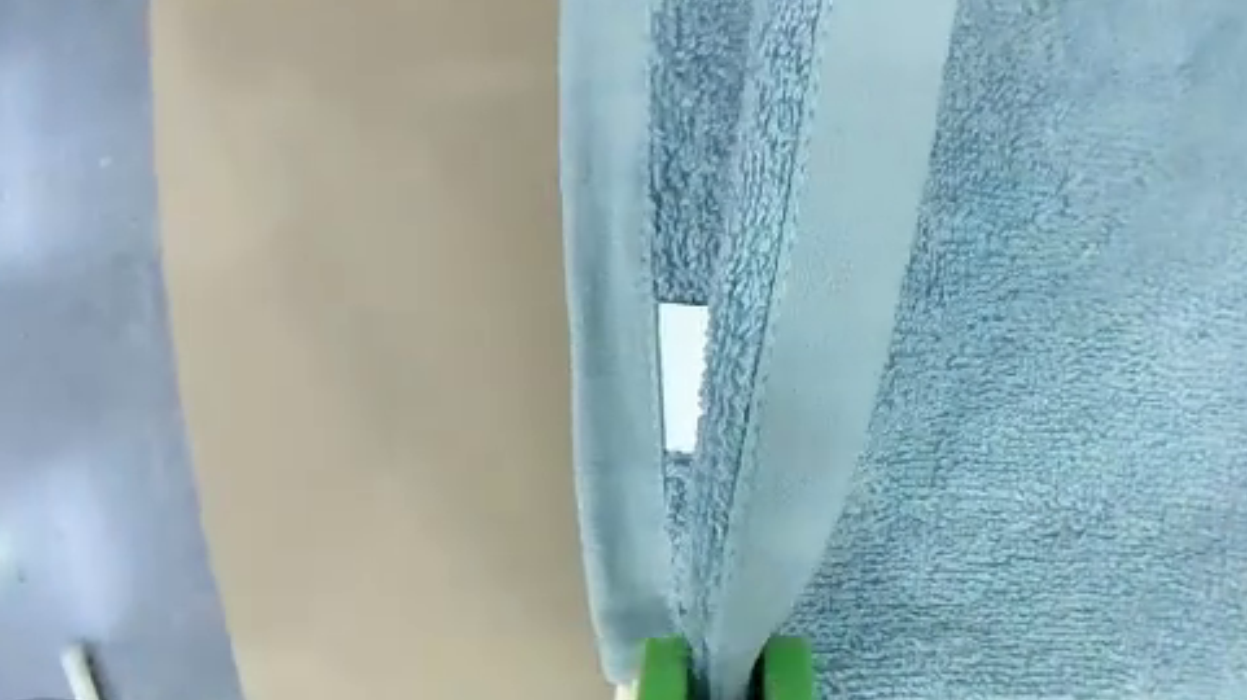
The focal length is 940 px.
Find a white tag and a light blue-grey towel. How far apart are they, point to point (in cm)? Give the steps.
White tag: at (680, 333), depth ≈ 18.4 cm
Light blue-grey towel: at (1020, 120), depth ≈ 15.8 cm
Gap across the image ≈ 7.2 cm
Depth gap = 18.4 − 15.8 = 2.6 cm
Distance = √(gap across the image² + depth gap²) = √(7.2² + 2.6²) = 7.7 cm
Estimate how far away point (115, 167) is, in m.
1.135
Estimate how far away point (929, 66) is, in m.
0.149
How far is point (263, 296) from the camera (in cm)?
19.7
